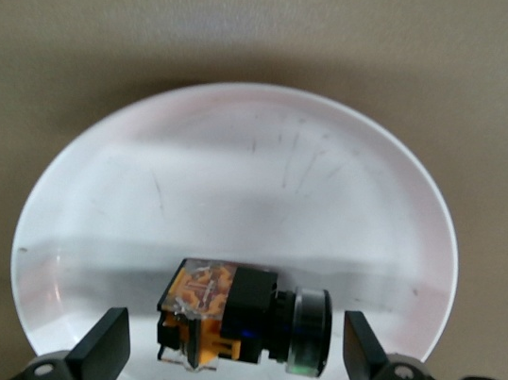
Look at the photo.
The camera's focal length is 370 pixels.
fingertip-to-orange switch located at (242, 322) distance	2.7 cm
fingertip-to-pink plate located at (242, 174) distance	6.6 cm
